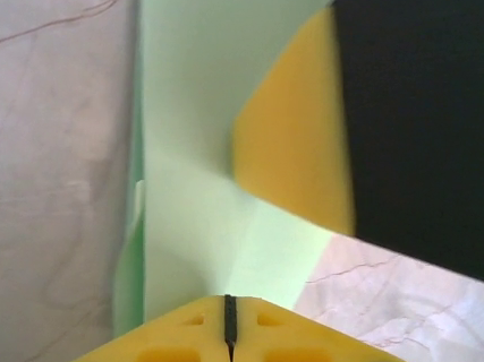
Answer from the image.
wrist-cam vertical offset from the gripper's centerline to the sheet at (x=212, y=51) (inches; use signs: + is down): -1.9
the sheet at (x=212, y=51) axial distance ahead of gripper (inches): 1.5
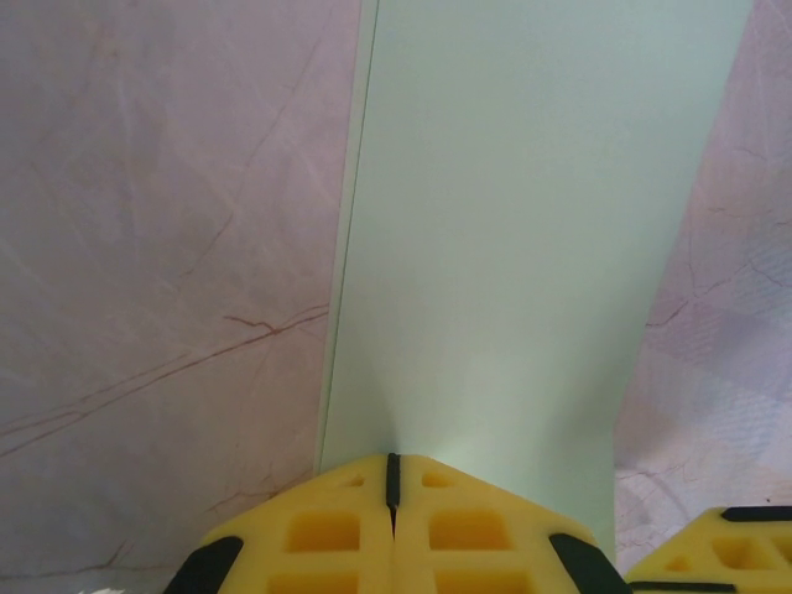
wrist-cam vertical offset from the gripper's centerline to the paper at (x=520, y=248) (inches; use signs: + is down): -1.6
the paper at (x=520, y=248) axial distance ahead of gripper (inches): 0.8
